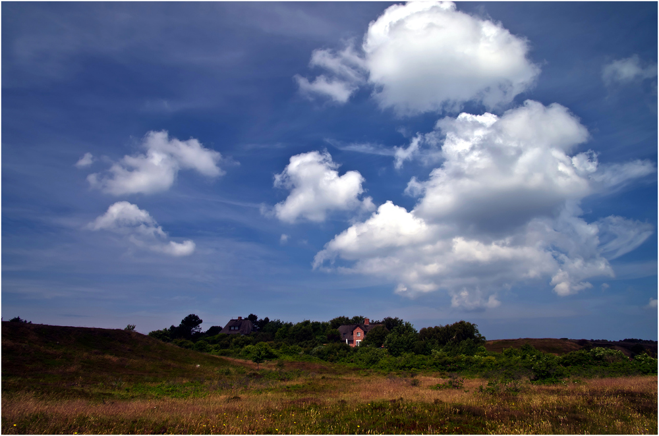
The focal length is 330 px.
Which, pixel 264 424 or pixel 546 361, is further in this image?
pixel 546 361

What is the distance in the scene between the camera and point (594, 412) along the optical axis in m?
11.4

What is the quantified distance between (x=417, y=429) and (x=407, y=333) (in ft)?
164

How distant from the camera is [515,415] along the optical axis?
36.8 feet

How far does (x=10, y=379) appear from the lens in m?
19.7

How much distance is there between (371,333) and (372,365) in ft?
63.4

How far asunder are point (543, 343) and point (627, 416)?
157 ft

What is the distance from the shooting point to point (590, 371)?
26109 millimetres

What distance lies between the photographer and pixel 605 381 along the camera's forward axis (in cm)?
2044

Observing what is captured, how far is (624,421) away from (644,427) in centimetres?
75

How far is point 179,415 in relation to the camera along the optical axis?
11828 millimetres

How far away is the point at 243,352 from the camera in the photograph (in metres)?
57.7

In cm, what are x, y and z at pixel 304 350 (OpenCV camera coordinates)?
(-456, 2389, 5859)

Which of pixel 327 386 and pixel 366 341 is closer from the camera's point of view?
pixel 327 386

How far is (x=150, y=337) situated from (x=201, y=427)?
41307 mm

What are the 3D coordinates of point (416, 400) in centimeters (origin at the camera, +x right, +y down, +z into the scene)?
(410, 855, 1528)

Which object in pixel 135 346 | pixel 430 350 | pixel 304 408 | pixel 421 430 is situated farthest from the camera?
pixel 430 350

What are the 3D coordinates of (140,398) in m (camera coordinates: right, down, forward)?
(-10.27, 9.81, 17.66)

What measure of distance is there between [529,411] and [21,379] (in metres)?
27.8

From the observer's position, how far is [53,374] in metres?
24.6

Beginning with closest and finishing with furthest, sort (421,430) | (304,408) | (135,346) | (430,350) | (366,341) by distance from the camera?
(421,430) < (304,408) < (135,346) < (430,350) < (366,341)

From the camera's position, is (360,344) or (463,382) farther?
(360,344)

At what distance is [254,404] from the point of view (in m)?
14.3
